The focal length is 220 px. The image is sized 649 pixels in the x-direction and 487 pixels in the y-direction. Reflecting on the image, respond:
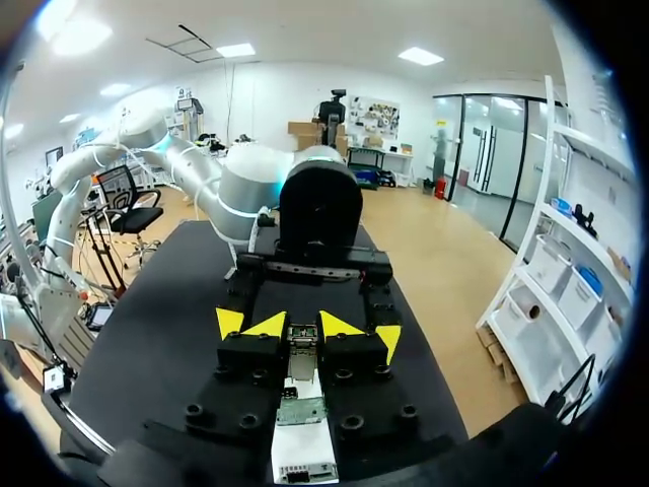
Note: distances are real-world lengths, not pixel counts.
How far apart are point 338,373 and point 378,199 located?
3487 millimetres

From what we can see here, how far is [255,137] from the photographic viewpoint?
360.9 centimetres

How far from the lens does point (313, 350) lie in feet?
0.314

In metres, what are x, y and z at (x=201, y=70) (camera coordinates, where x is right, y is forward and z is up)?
(-2.127, 2.813, 3.232)

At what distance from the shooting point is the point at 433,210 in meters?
3.106

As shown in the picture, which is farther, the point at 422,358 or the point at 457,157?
the point at 457,157

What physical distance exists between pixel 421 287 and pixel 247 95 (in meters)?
4.017

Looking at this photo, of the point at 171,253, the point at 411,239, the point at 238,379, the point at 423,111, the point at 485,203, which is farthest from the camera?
the point at 423,111

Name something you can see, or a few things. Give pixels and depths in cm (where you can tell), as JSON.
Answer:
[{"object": "card", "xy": [301, 411], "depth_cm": 15.6}, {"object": "white stand", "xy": [301, 458]}, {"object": "module", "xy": [301, 340], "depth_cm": 9.5}]

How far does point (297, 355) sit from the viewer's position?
9.7 centimetres

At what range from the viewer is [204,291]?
42.6 cm

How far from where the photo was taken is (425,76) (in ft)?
10.060

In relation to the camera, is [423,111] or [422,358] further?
[423,111]

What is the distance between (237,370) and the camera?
65 mm

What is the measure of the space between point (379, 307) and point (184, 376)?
32.4 centimetres

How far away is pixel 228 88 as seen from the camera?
309.7 cm

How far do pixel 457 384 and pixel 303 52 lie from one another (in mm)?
4640

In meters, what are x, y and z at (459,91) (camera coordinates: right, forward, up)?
(3.015, 2.769, 2.922)
